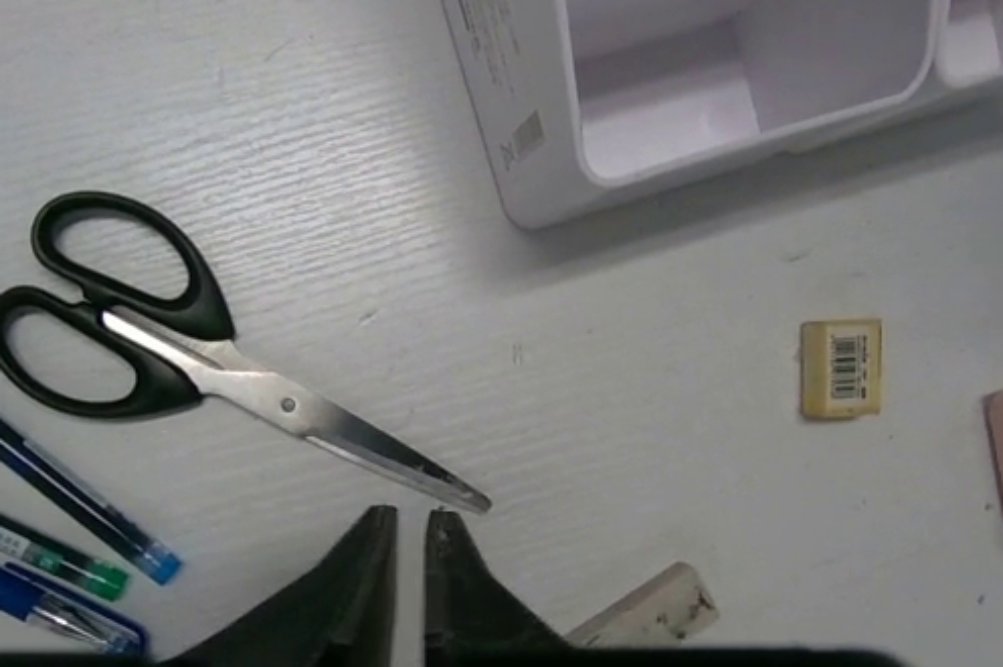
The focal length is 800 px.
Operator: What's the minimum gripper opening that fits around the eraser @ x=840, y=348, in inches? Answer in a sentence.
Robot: From the image, the width of the eraser @ x=840, y=348 is estimated at 1.0in.
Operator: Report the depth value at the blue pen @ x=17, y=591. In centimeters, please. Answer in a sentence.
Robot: The blue pen @ x=17, y=591 sits 23.1cm from the camera.
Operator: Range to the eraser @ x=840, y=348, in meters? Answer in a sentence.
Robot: Seen from the camera, the eraser @ x=840, y=348 lies at a depth of 0.261m.
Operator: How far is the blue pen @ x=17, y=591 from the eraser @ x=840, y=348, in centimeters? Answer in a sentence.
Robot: The distance of the blue pen @ x=17, y=591 from the eraser @ x=840, y=348 is about 26.8cm.
